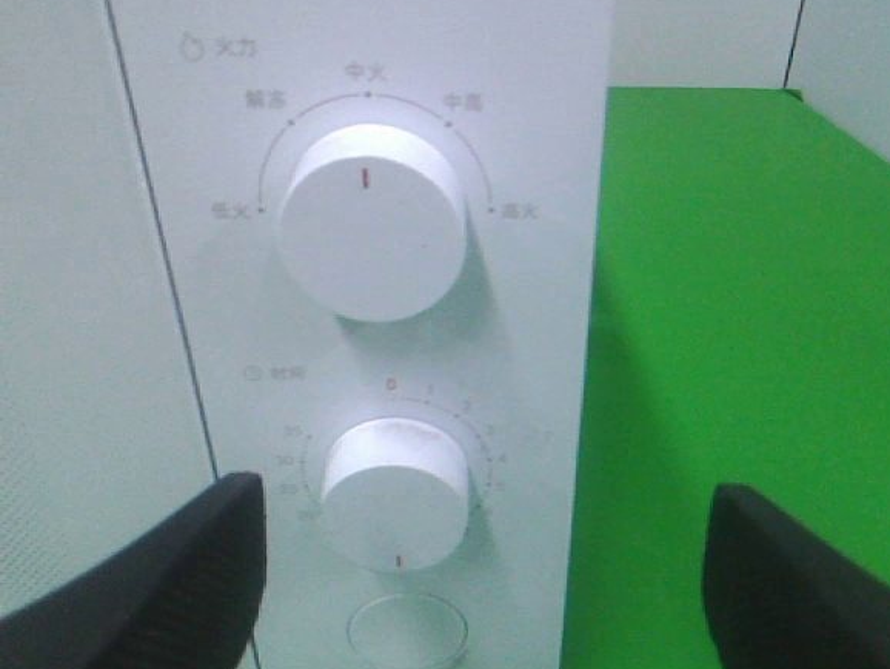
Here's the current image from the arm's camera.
gripper-frame offset to the round button?
Left 2.5 centimeters, down 9.9 centimeters and forward 8.7 centimeters
